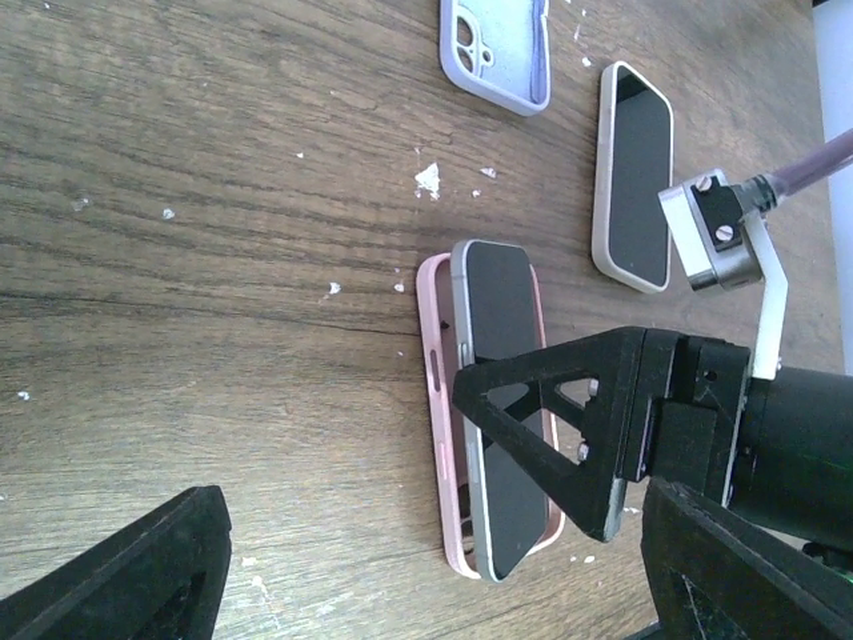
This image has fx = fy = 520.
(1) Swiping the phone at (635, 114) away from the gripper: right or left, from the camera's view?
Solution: right
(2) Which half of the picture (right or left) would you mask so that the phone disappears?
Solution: right
